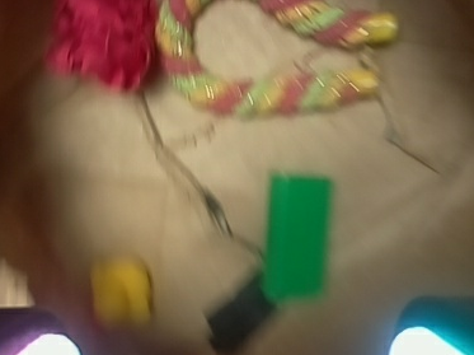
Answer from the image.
In the photo, the red fuzzy ball appears, relative to the green block @ (297, 236), more to the left.
For the green block @ (297, 236) versus the red fuzzy ball in the camera frame, the vertical direction is down.
